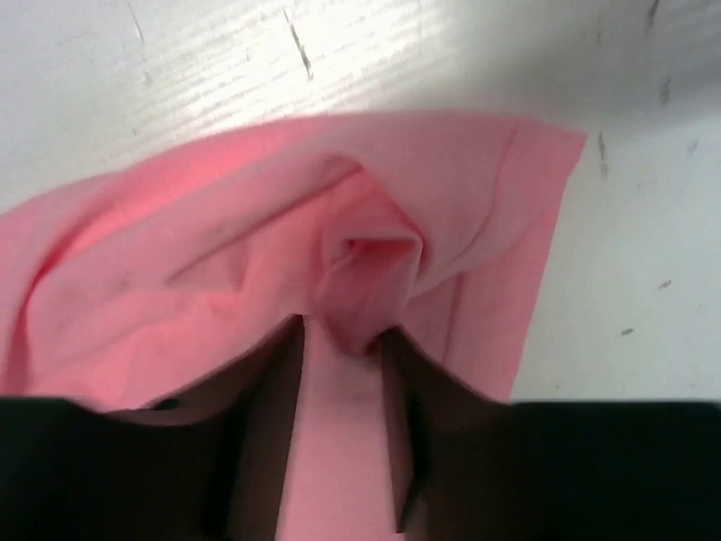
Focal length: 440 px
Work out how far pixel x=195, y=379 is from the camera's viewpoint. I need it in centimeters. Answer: around 17.6 centimeters
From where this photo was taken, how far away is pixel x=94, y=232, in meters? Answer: around 0.150 meters
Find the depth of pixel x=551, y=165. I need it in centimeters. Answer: around 14.4 centimeters
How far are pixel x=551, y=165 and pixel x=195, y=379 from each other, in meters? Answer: around 0.154 meters
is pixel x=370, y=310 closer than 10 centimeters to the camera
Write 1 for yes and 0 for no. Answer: 0
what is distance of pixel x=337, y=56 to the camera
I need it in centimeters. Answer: around 13.8 centimeters
